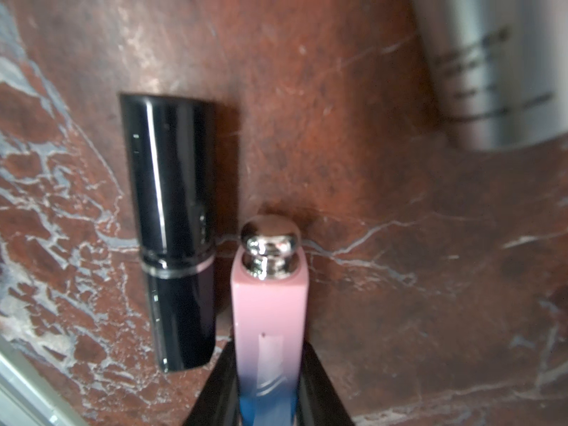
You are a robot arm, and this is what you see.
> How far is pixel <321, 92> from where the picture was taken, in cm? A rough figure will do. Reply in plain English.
The estimated depth of pixel <321, 92> from the camera is 6 cm.
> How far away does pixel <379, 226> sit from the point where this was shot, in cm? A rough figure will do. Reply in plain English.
The distance between the lens and pixel <379, 226> is 8 cm.
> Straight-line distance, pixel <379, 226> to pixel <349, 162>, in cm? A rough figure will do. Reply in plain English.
The straight-line distance between pixel <379, 226> and pixel <349, 162> is 2 cm.
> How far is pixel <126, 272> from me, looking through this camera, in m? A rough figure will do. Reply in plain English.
The distance between the lens and pixel <126, 272> is 0.08 m.
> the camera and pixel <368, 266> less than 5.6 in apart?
Yes
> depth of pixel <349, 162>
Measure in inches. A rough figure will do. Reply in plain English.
From where the picture was taken, pixel <349, 162> is about 3 in away.
